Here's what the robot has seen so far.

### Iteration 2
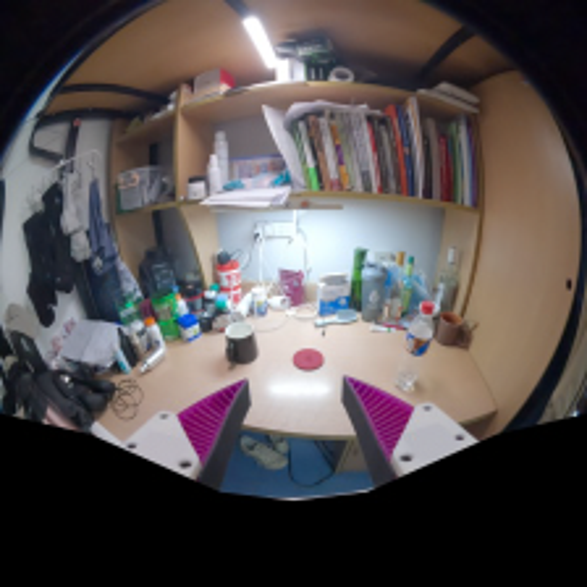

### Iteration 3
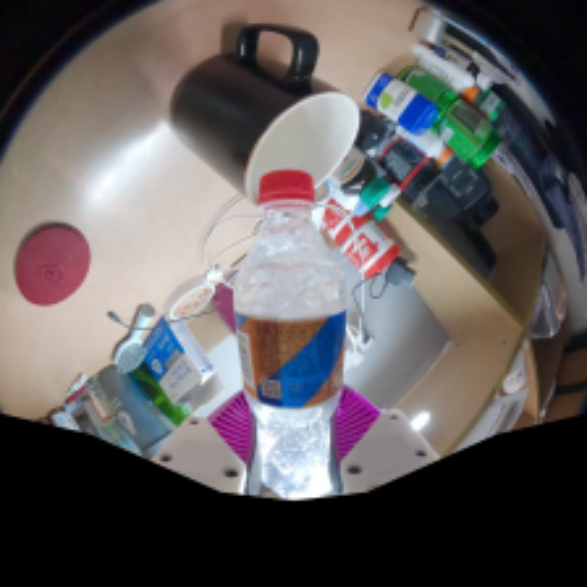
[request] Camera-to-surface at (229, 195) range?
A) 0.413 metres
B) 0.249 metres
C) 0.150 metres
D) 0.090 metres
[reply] B) 0.249 metres
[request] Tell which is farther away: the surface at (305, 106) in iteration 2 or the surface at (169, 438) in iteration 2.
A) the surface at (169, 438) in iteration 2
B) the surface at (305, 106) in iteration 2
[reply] B) the surface at (305, 106) in iteration 2
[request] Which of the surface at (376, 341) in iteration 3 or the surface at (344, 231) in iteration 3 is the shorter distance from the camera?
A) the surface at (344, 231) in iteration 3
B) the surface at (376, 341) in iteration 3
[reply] A) the surface at (344, 231) in iteration 3
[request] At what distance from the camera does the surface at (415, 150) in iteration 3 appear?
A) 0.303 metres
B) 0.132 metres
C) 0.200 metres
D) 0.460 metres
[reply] A) 0.303 metres
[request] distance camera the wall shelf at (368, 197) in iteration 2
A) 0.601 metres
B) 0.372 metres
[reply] A) 0.601 metres
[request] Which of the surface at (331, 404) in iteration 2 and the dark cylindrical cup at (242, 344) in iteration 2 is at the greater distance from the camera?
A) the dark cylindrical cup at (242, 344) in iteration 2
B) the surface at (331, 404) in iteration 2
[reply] A) the dark cylindrical cup at (242, 344) in iteration 2
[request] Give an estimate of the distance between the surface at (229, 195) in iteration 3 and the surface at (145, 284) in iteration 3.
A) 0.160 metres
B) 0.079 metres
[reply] A) 0.160 metres
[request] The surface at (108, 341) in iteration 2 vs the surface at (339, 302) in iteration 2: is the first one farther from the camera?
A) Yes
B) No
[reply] B) No
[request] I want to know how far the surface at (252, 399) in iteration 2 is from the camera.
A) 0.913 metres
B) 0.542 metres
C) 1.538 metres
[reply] B) 0.542 metres
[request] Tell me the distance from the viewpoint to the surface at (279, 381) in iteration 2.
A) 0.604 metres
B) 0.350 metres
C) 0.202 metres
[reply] A) 0.604 metres
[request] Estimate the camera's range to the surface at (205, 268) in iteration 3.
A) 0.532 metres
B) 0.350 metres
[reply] B) 0.350 metres
